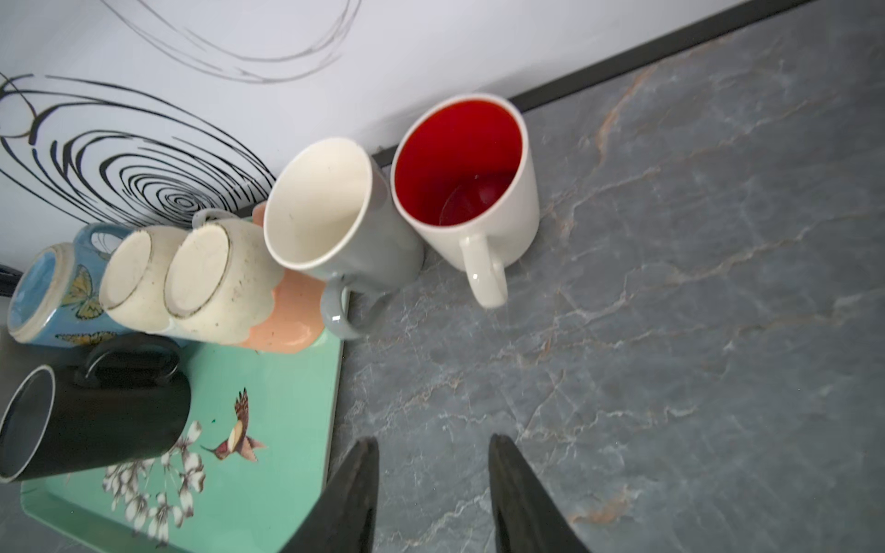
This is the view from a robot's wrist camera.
So how far away from us is the handle near (x=484, y=266) in this picture (centimetres)? Just the number.

16.9

Looking down the gripper's axis, how far ahead of the tips is the green tray near (x=253, y=503) (centimetres)? Just the number.

8.5

Tell me the up/down offset of the mug near (x=339, y=212) relative to the end effector's line of sight in the wrist image. In centimetres, please. Just the number. Use signs: + is up.

2.5

